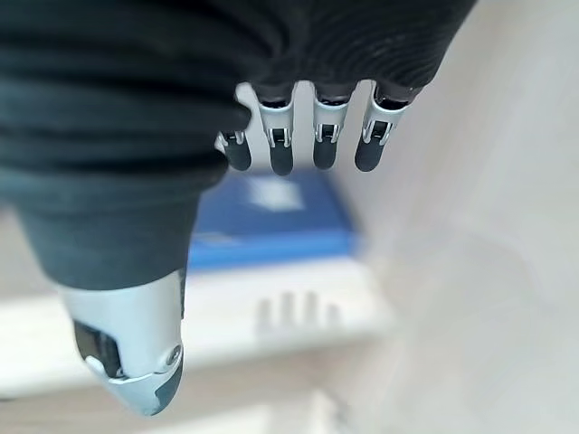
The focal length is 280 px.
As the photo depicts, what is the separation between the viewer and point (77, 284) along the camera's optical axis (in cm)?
5.8

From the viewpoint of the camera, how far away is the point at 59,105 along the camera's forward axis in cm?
4.3

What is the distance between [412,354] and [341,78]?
0.944 ft

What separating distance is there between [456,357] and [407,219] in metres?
0.124

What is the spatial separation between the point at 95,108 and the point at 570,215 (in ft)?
0.724

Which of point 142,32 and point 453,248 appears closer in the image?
point 142,32

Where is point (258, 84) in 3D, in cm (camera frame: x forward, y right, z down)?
(8.1, -0.5, -4.1)

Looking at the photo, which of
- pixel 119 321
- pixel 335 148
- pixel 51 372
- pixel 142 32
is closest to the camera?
pixel 142 32

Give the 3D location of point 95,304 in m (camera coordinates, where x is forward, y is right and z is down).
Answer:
(0.061, -0.038, 0.016)

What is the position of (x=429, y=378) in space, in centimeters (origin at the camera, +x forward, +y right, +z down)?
(26.7, 14.5, 13.9)

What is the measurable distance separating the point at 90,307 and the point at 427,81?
0.354ft

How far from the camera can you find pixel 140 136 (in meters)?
0.049

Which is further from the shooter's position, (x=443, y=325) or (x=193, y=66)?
(x=443, y=325)

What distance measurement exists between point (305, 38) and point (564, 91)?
0.179 meters

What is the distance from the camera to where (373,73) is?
7.4cm

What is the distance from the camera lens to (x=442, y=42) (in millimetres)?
69

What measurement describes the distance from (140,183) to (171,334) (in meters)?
0.043

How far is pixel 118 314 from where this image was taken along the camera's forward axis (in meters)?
0.063

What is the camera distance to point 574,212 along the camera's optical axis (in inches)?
6.02

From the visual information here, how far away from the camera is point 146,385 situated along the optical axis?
77mm

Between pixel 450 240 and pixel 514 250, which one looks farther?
pixel 450 240

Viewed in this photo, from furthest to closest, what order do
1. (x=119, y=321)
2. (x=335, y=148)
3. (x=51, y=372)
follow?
(x=51, y=372), (x=335, y=148), (x=119, y=321)

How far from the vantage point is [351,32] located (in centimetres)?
6.1
